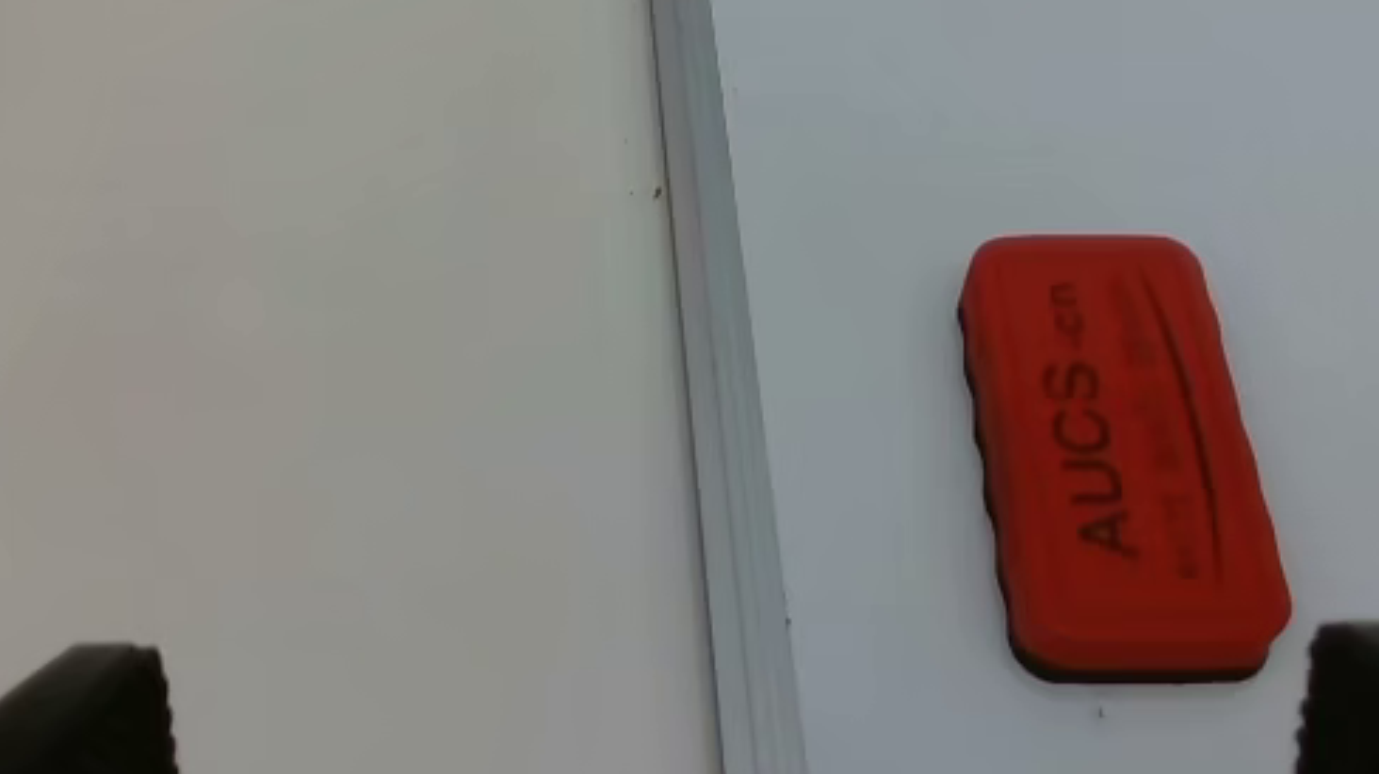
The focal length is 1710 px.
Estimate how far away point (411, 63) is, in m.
0.42
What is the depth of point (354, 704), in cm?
32.6
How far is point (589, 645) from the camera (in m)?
0.34
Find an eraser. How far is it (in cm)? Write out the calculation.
Pixel: (1123, 459)
Endpoints: (1087, 235), (1159, 682)
Size in pixels = √((1159 - 1087)² + (682 - 235)²) = 453 px
True size ≈ 9.3 cm
Distance = focal length · true size / size in pixels = 1710 · 9.3 / 453 = 35.1 cm
